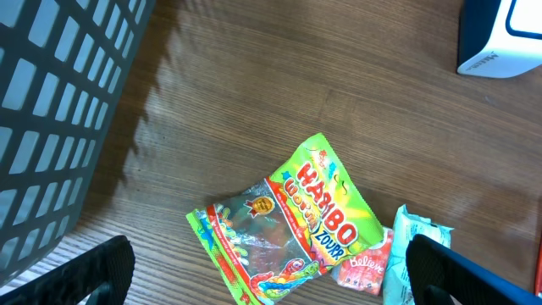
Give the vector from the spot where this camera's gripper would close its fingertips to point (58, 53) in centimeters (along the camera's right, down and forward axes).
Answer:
(-13.0, -9.5, 7.2)

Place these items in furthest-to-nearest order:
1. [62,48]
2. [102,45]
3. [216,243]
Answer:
1. [216,243]
2. [102,45]
3. [62,48]

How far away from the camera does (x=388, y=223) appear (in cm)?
33.9

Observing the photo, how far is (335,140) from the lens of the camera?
336mm

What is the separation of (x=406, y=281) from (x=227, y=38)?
0.347 meters

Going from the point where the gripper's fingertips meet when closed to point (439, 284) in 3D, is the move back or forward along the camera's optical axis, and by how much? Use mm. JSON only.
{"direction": "back", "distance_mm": 17}

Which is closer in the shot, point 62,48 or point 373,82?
point 62,48

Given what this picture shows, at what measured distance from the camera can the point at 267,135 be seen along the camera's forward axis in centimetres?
32.6

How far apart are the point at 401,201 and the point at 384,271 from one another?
0.088m

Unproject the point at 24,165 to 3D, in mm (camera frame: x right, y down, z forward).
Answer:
(-153, 8, 169)

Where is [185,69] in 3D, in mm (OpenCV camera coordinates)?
(-101, -97, 319)

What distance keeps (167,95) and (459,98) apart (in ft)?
1.216

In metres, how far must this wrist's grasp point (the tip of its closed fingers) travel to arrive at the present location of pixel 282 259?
0.200

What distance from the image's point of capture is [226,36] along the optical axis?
32.7 centimetres

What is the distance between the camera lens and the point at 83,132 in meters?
0.232

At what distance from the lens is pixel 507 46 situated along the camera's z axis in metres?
0.304

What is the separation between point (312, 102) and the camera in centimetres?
33.5

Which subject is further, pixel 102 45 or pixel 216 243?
pixel 216 243

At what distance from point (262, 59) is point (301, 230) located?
203 millimetres

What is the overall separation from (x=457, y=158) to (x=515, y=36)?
14.8 cm

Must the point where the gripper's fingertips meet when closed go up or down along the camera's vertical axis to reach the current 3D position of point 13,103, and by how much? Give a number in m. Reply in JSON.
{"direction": "up", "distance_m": 0.060}

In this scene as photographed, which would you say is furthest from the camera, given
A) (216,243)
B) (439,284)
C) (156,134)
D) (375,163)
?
(375,163)

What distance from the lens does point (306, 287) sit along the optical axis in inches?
12.72

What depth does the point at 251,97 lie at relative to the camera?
0.327 metres

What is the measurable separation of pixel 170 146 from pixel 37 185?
13.6 centimetres

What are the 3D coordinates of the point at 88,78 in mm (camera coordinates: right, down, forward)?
(-142, -58, 211)

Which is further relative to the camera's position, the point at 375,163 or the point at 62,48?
the point at 375,163
